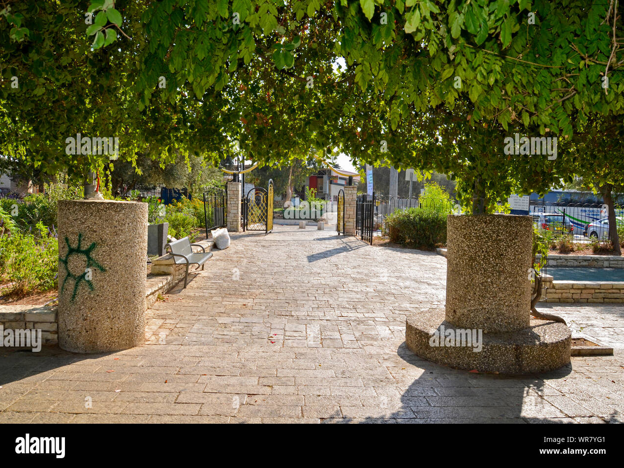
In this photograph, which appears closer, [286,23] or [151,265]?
[286,23]

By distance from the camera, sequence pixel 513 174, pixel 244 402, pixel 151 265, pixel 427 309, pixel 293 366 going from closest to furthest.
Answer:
pixel 244 402 → pixel 293 366 → pixel 513 174 → pixel 427 309 → pixel 151 265

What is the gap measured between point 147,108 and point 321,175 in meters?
51.7

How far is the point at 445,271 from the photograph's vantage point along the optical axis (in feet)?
36.2

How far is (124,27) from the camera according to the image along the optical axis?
441 cm

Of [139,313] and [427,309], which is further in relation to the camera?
[427,309]

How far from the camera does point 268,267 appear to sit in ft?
34.6

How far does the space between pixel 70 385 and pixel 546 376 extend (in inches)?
183

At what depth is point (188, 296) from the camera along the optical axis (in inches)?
296

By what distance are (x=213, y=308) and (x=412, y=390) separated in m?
3.77

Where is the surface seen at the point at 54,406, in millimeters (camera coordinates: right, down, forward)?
(-2065, 1383, 3381)

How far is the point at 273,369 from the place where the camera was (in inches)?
171

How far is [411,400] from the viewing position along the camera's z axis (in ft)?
12.2

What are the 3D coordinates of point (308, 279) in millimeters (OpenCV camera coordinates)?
(-82, 1000, 9211)

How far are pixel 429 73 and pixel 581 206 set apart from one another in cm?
2517

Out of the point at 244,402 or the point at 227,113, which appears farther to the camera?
the point at 227,113

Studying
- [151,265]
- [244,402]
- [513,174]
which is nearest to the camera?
[244,402]

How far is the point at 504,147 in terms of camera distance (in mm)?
4876

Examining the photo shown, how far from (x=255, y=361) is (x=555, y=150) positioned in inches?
162

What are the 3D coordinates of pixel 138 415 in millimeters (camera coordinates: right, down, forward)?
(-1358, 1414, 3290)

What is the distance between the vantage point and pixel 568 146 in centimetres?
520

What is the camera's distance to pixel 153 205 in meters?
12.8

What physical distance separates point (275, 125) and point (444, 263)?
8.91m
